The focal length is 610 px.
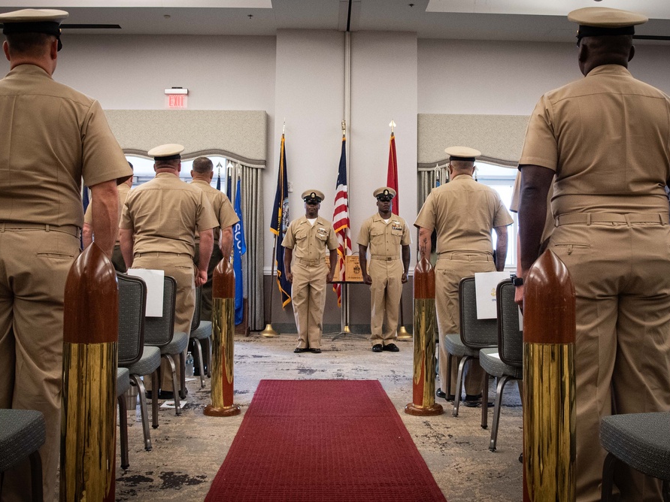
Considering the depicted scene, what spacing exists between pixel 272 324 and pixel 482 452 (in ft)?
16.7

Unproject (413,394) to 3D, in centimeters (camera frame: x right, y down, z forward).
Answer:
(45, 82, 349)

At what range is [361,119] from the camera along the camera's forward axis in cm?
763

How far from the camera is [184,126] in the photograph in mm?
7647

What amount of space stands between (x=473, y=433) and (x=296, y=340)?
4086 millimetres

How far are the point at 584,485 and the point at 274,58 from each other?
7.01 m

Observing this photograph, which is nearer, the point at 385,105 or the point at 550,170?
the point at 550,170

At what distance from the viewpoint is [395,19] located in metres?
7.31

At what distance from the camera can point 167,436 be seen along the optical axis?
117 inches

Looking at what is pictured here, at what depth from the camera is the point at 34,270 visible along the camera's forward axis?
5.98ft

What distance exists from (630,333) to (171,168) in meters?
3.05

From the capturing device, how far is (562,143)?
1931 mm

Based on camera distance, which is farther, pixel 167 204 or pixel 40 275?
pixel 167 204

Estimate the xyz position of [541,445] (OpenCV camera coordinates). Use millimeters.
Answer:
(282, 265, 835)

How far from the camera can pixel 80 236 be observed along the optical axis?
2077 millimetres

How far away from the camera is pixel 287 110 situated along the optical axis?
760 centimetres

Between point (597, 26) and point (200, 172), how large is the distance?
3470 millimetres

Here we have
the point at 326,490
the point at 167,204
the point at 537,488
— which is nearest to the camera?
the point at 537,488

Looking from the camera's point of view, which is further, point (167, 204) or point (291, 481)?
point (167, 204)

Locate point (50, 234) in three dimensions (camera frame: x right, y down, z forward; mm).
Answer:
(-873, -50, 1879)

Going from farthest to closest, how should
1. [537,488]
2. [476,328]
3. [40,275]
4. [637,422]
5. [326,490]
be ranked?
[476,328] → [326,490] → [40,275] → [637,422] → [537,488]

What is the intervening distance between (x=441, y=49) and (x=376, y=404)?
226 inches

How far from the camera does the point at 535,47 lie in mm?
8039
